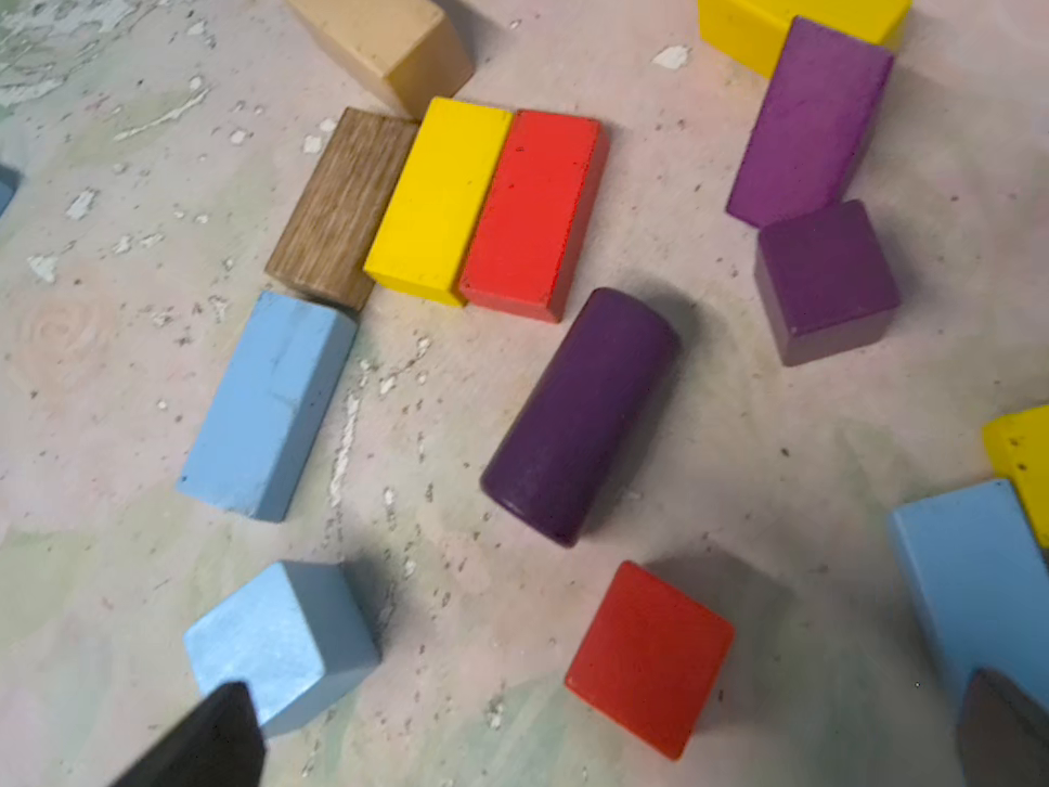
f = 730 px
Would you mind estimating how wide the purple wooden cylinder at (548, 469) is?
approx. 1.0 inches
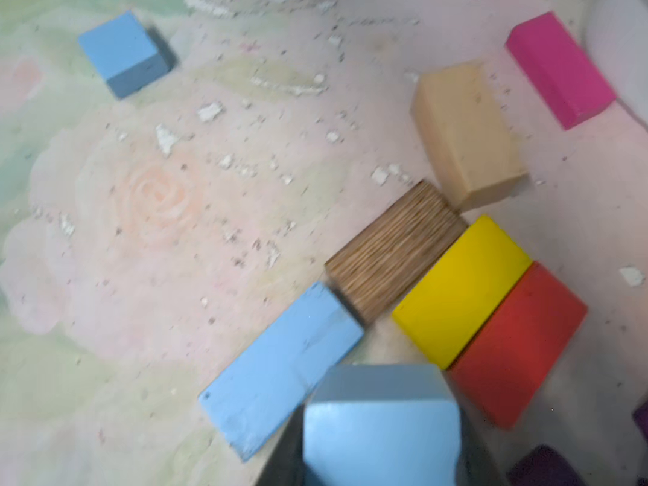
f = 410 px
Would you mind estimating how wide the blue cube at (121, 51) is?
approx. 1.1 inches
